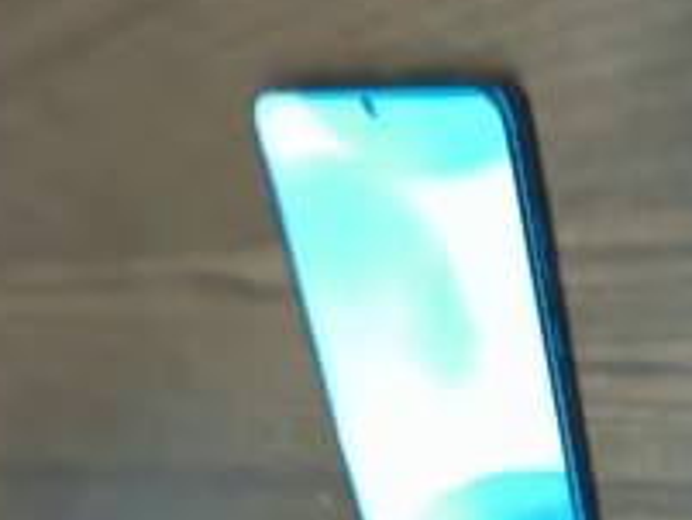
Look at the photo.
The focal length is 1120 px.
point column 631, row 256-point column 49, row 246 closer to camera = point column 631, row 256
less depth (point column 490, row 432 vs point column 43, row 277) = point column 490, row 432
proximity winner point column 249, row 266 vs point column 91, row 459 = point column 249, row 266
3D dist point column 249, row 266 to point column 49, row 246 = 3.1 inches
